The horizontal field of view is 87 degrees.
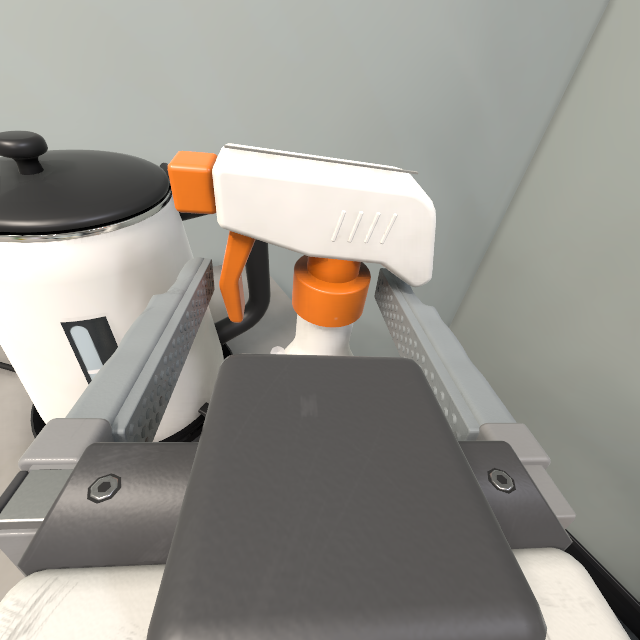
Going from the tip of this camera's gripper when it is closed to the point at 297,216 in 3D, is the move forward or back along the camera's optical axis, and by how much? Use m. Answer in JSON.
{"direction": "back", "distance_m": 0.055}

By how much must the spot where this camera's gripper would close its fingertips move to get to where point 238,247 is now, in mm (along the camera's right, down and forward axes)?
(-19, -6, -43)

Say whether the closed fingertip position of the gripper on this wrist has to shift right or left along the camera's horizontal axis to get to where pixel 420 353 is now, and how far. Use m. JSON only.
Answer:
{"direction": "right", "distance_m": 0.046}

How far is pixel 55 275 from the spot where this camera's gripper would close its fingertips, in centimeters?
12.9

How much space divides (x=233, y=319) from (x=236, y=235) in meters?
0.04

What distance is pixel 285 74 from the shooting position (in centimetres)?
41.7

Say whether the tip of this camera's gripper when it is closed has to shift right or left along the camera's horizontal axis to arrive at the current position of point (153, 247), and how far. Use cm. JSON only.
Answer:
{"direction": "left", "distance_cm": 9.0}

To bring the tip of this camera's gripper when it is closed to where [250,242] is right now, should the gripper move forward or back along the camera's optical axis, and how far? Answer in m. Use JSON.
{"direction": "back", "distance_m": 0.044}

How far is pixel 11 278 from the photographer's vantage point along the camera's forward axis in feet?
0.57

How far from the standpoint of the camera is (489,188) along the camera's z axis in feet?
2.67

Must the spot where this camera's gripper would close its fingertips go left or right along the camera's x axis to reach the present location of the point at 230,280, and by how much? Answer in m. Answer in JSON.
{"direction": "left", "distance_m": 0.024}

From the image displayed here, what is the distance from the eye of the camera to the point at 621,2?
24.91 inches

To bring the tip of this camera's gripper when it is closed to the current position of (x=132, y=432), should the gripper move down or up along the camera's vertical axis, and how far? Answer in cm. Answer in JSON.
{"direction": "down", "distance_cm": 4.7}

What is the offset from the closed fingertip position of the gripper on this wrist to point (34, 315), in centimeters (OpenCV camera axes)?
(-14.9, 1.8, 2.1)

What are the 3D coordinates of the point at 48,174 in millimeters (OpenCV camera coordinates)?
(-154, -82, 189)

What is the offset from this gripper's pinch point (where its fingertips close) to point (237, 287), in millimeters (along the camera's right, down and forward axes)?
(-22, 7, -31)

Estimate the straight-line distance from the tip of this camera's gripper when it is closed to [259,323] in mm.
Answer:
284

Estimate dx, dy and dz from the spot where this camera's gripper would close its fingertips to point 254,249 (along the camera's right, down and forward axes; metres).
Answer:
(-0.046, -0.041, 0.127)
